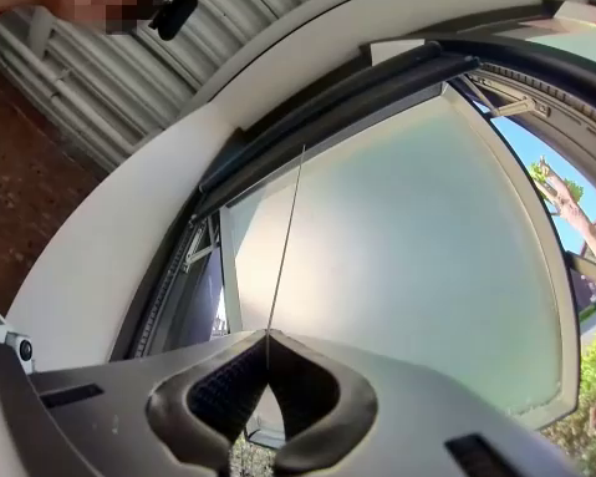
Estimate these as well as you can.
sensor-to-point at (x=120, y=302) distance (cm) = 33.1
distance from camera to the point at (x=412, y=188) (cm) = 39.4
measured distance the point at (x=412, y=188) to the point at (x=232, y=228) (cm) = 55.8
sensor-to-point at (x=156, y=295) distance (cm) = 36.3
